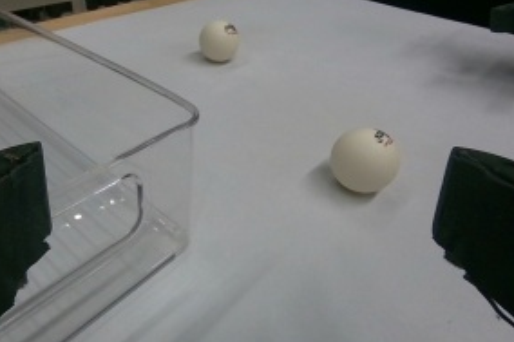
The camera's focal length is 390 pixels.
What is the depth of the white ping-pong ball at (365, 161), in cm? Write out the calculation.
Real size ≈ 3.7 cm
Opposite edges: (365, 129), (365, 192)
Size in the image = 192 − 129 = 63 px
Distance = focal length × real size ÷ size in the image = 390 × 3.7 ÷ 63 = 22.9 cm
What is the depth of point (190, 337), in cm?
16.7
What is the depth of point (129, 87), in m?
0.19
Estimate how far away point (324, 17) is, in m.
0.54
